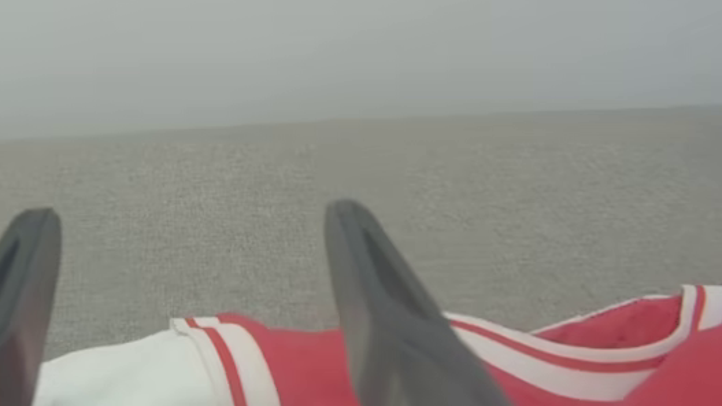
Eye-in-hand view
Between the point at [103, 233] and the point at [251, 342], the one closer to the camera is the point at [251, 342].
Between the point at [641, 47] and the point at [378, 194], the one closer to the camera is the point at [378, 194].
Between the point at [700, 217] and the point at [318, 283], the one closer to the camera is the point at [318, 283].
